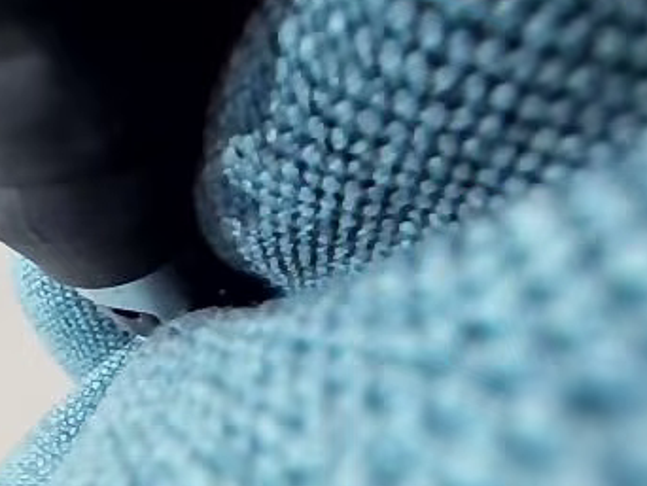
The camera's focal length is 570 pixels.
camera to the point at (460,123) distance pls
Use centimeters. 6.9 cm.
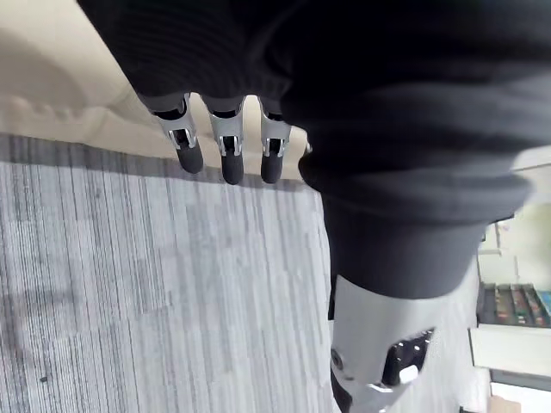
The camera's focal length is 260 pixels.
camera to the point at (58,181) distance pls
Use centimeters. 62.0 cm.
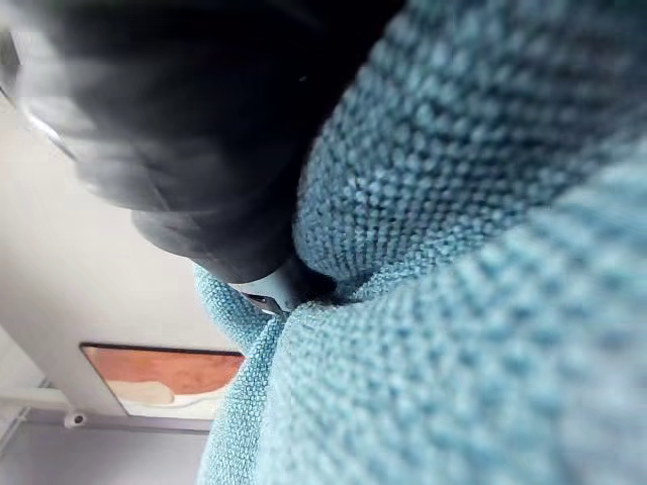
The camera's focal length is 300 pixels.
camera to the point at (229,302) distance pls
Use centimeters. 9.9 cm.
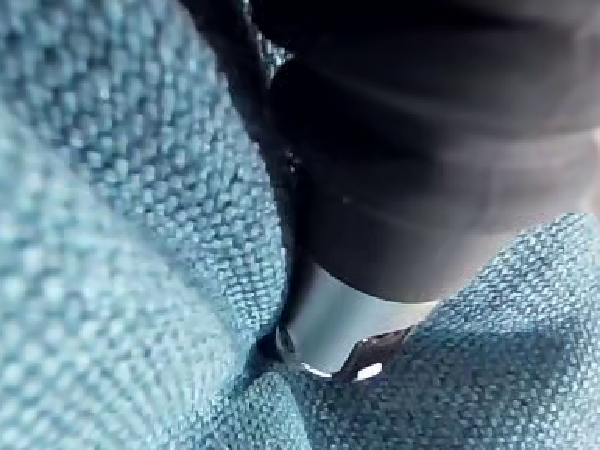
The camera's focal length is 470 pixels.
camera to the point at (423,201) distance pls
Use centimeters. 7.1 cm.
